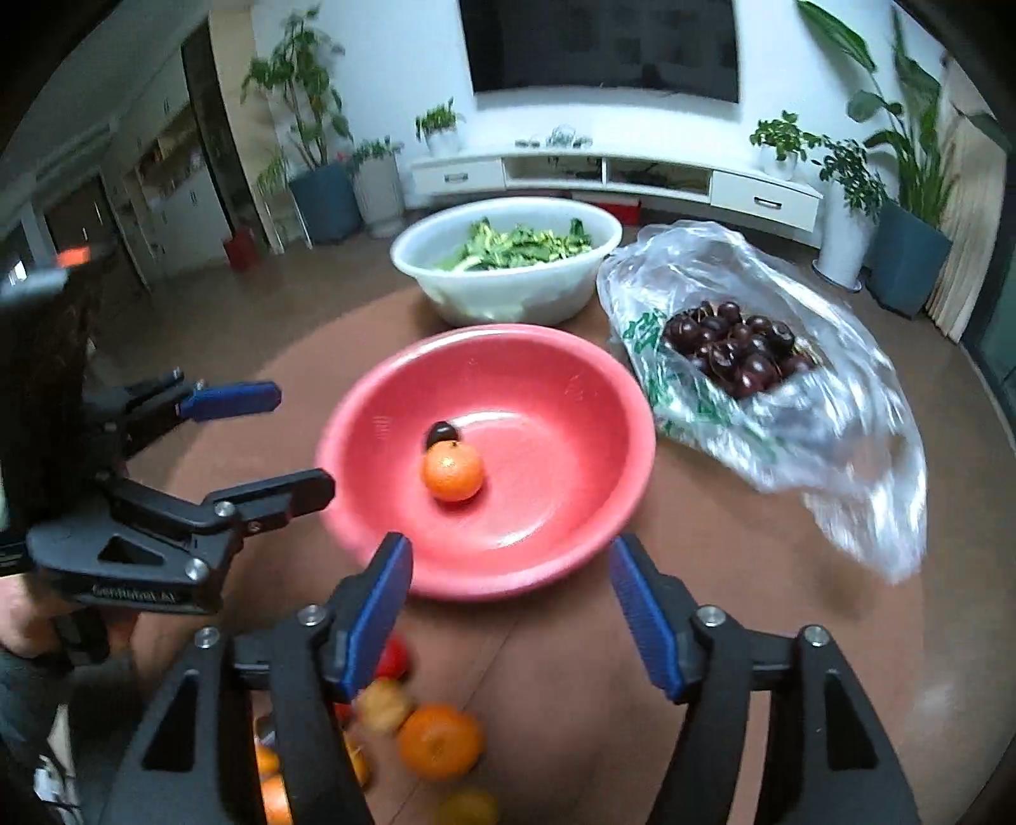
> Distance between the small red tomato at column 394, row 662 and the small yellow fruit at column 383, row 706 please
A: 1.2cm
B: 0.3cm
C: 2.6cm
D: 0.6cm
C
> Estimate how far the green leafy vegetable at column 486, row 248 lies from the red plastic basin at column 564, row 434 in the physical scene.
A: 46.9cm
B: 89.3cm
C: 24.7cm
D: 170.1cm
C
